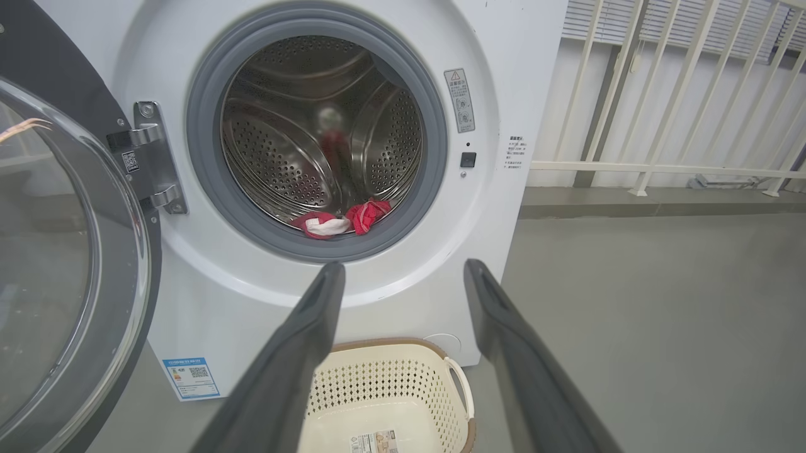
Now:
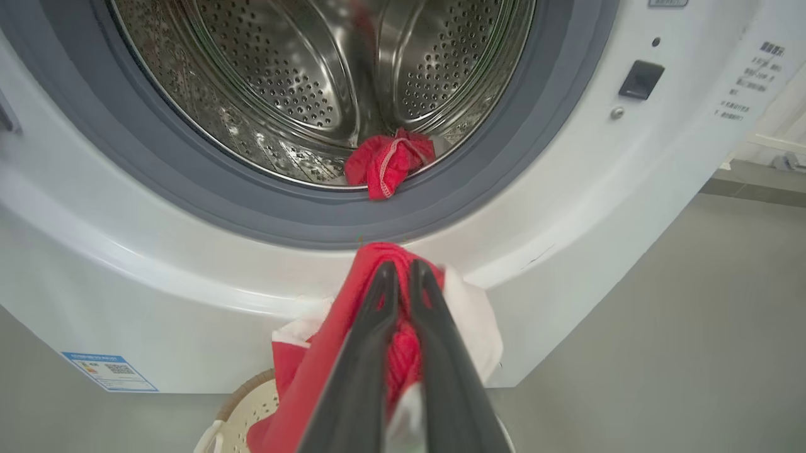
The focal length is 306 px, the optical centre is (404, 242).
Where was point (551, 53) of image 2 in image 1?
[425, 155]
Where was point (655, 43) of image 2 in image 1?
[467, 144]
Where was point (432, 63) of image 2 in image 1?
[386, 157]
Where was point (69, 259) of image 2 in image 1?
[198, 281]
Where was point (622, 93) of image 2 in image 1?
[462, 166]
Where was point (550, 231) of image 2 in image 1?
[454, 236]
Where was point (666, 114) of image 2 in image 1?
[485, 171]
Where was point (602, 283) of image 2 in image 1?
[497, 265]
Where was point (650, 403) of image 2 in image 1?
[587, 367]
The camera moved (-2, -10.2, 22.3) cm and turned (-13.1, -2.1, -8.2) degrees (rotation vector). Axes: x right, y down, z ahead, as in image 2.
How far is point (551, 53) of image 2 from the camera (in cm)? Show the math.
In image 1: (425, 155)
Lens distortion: small
Corrected for the turn = (425, 155) rotated by (13.1, 2.1, 8.2) degrees = (458, 78)
Parallax in x = 458 - 551 = -93 px
Pixels from centre = 458 - 404 = 54 px
Depth = (focal length * move right - pixels from centre * move ahead) / parallax = (306 * (-2) - 54 * 22.3) / (-93) = (-612 - 1204.2) / (-93) = -1816.2 / (-93) = 19.5 cm
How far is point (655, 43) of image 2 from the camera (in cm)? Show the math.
In image 1: (467, 144)
Lens distortion: too large to triangulate
Depth by eye ≈ 18.1 cm
